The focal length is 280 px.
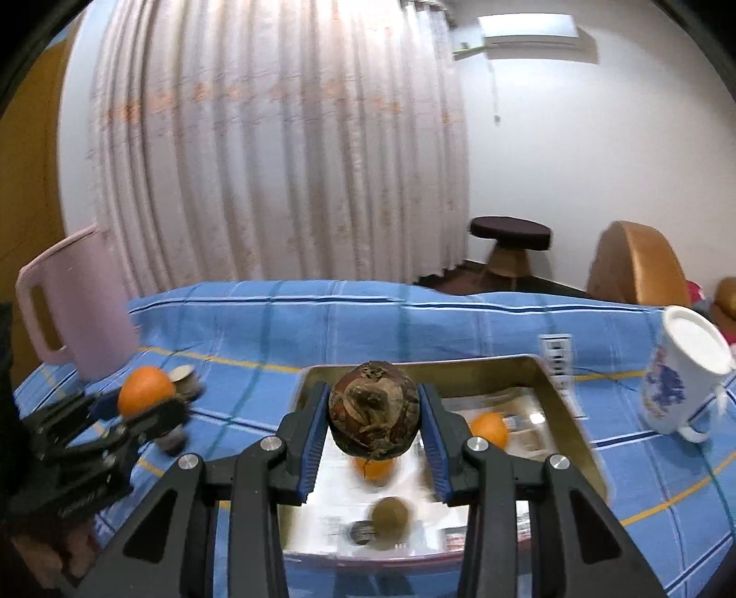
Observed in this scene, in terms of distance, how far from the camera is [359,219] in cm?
138.7

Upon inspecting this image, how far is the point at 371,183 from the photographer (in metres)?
1.402

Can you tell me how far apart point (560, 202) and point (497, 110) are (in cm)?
90.5

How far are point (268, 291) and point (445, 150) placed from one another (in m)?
2.022

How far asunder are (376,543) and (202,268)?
1074 mm

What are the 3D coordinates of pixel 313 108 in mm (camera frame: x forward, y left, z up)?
(1016, 263, 951)

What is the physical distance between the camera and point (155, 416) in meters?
0.114

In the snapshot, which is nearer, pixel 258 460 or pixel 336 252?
pixel 258 460

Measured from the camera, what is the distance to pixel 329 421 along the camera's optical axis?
10.7 cm

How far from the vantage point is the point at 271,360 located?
0.968ft

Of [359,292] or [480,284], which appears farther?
[480,284]

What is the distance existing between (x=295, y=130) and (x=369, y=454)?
51.14 inches

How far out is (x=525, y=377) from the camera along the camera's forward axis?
0.221 meters

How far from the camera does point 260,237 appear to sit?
3.671 ft

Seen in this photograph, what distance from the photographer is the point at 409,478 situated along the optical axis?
0.175m

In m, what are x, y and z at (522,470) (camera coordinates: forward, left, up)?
(0.067, -0.046, -0.046)

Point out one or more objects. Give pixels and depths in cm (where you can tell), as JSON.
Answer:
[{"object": "wooden chair", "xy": [637, 267]}, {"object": "pink jug", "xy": [78, 318]}, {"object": "tin", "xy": [559, 405], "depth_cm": 16.8}, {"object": "brown rough fruit", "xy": [374, 414], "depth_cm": 9.9}, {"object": "dark stool", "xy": [508, 242], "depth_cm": 165.8}]

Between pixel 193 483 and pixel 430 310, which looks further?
pixel 430 310
